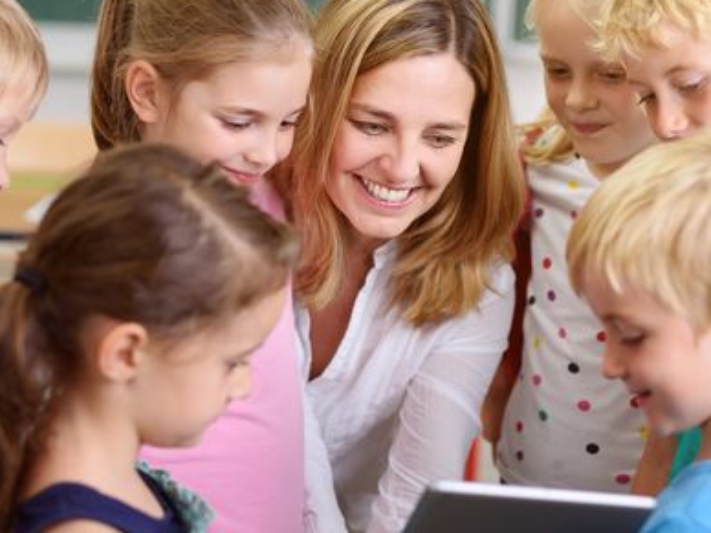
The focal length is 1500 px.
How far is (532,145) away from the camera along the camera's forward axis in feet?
6.38

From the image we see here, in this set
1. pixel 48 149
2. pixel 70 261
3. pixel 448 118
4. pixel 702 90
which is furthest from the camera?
pixel 48 149

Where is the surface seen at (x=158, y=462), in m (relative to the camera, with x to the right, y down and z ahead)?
(-0.20, 0.20, 1.53)

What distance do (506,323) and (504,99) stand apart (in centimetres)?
27

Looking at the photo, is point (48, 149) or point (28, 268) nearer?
point (28, 268)

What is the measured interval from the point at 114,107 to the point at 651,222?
730 millimetres

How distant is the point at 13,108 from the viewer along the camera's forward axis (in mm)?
1370

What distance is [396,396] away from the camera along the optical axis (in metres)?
1.81

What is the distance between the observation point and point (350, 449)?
186 cm

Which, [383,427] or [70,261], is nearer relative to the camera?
[70,261]

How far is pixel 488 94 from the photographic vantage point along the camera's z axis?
5.79 feet

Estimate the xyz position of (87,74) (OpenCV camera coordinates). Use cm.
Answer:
(-87, -62, 486)

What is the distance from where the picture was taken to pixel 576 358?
1.73 m

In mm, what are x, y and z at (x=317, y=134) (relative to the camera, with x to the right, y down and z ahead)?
(-43, -151, 1714)

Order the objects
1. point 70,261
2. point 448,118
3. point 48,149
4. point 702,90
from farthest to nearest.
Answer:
point 48,149, point 448,118, point 702,90, point 70,261

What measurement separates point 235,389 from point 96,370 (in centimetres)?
11

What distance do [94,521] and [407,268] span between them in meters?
0.74

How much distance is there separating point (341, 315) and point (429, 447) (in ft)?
0.64

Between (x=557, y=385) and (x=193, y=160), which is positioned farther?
(x=557, y=385)

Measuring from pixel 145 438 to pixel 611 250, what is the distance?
0.39m

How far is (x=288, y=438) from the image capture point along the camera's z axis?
5.27 feet

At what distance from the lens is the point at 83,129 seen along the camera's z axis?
376 centimetres

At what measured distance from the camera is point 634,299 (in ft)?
3.86
